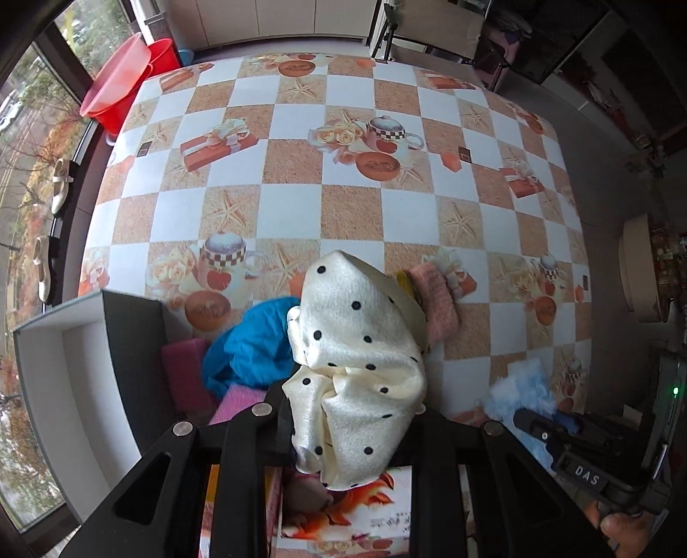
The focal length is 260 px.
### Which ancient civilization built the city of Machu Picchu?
The Inca civilization built Machu Picchu.

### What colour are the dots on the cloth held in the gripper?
The dots are black.

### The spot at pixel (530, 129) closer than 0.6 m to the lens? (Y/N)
Y

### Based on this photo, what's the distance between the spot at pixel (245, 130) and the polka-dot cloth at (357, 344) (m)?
0.307

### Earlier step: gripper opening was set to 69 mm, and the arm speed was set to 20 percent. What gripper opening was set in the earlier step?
69 mm

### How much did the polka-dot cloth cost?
Can't tell from the photo.

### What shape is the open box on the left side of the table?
The open box is rectangular.

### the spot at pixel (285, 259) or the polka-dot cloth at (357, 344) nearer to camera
polka-dot cloth at (357, 344)

